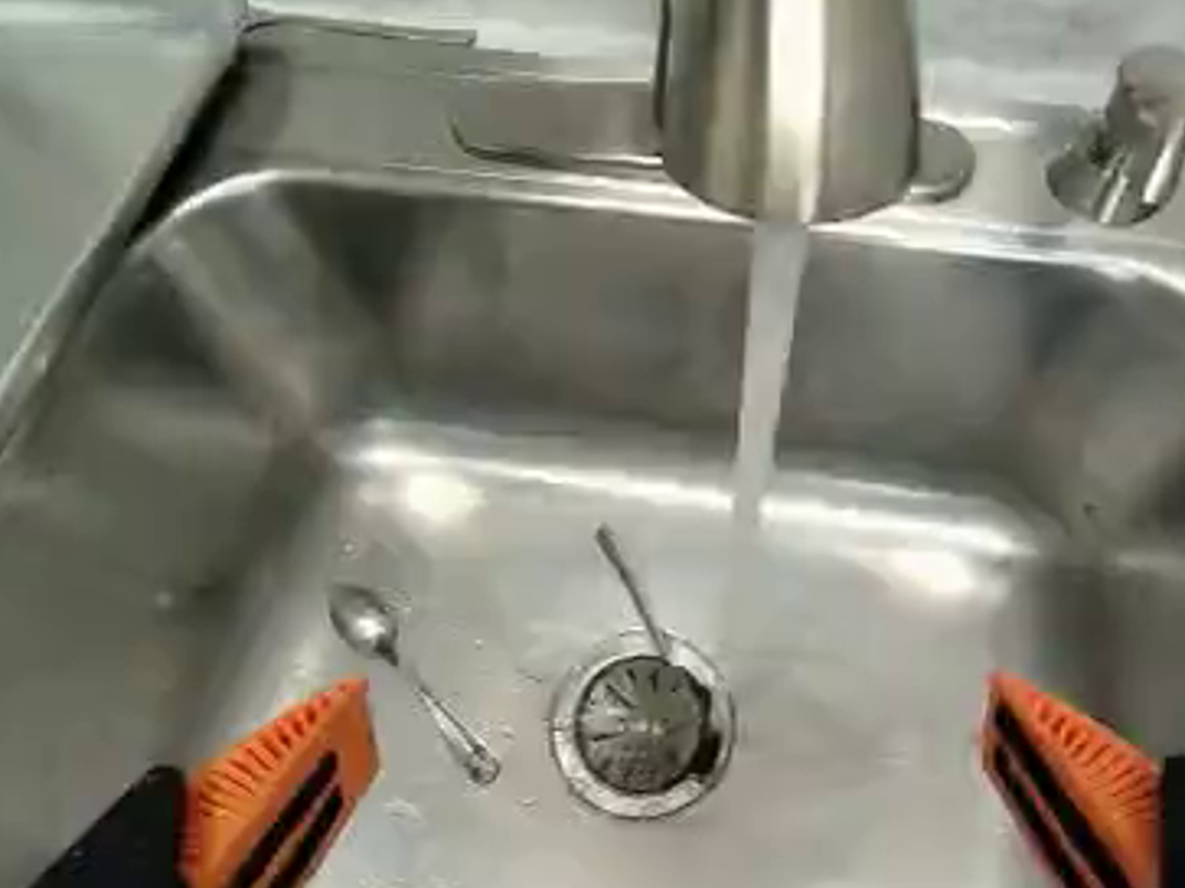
Prompt: right or left: to end up in the horizontal centre of the frame, which way does the spoon @ column 363, row 621 move? Answer in JSON.
Response: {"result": "right"}

Prompt: I'm curious, is the circular drain @ column 638, row 726 wider than 20 centimetres? Answer in JSON.
Response: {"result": false}

Prompt: The spoon @ column 363, row 621 is the target. Which way does the circular drain @ column 638, row 726 have to move in the image to reach it, right or left? Answer in JSON.
Response: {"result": "left"}

